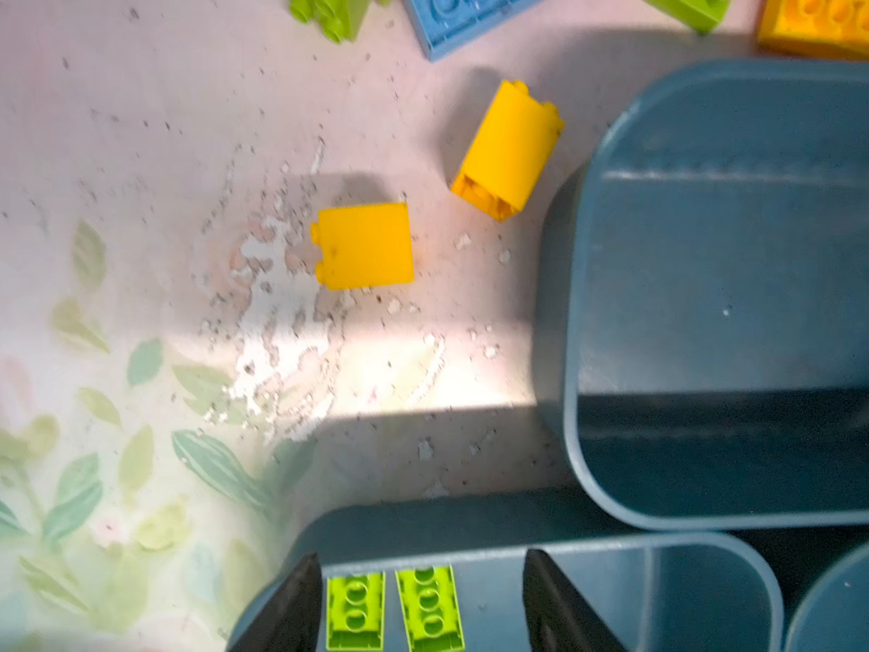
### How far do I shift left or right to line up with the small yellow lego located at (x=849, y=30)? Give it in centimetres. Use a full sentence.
The lateral offset of the small yellow lego located at (x=849, y=30) from the gripper fingertips is 20.6 centimetres right.

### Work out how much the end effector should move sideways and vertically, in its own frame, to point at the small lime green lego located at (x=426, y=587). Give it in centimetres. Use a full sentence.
The in-plane displacement from the gripper axis to the small lime green lego located at (x=426, y=587) amounts to 0.4 centimetres right and 10.4 centimetres down.

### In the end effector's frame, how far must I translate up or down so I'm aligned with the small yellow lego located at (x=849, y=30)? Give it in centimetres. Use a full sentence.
For the arm to point straight at the small yellow lego located at (x=849, y=30), its up/down shift in gripper coordinates is 13.8 centimetres up.

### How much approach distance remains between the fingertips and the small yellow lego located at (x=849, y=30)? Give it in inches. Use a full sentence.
The along-axis distance from the fingertips to the small yellow lego located at (x=849, y=30) works out to 6.2 inches.

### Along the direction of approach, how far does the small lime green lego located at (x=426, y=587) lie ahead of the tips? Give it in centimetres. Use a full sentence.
Ignoring sideways offset, the small lime green lego located at (x=426, y=587) is ahead of the fingertips along the tool axis by 6.2 centimetres.

